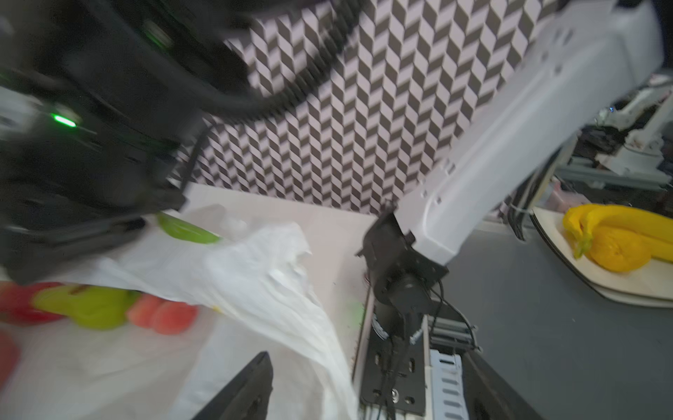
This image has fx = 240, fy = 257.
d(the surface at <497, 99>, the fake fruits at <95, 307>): 44.2 centimeters.
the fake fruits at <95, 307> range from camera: 26.3 centimeters.
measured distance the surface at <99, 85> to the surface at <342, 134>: 42.6 centimeters.
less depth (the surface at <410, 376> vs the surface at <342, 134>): The surface at <410, 376>.
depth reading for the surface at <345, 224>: 47.3 centimeters.
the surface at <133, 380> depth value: 24.4 centimeters.
